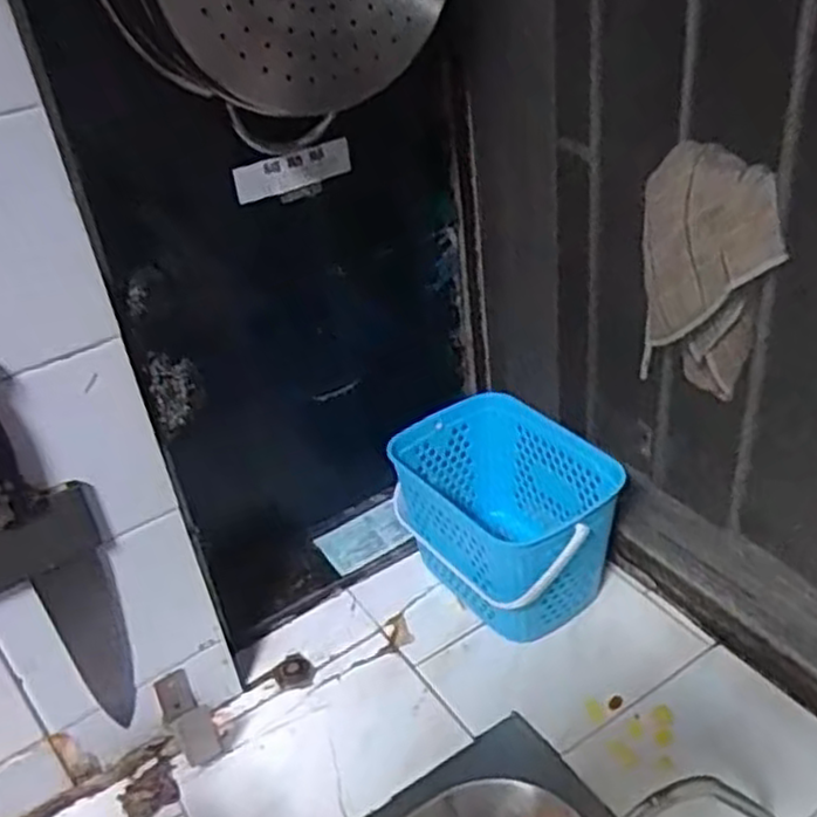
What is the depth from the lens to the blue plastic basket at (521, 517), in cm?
81.2
